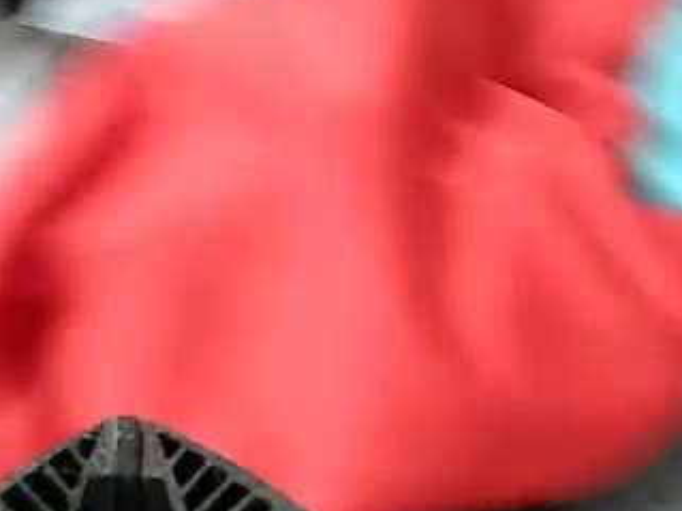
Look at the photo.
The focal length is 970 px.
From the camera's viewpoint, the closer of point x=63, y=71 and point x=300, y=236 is point x=300, y=236.
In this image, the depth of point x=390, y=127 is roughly 273 mm.
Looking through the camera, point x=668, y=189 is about 280 mm away.
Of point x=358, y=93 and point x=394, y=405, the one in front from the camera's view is point x=394, y=405.
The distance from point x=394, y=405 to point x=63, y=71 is 302 mm.
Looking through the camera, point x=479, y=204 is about 270 mm away.
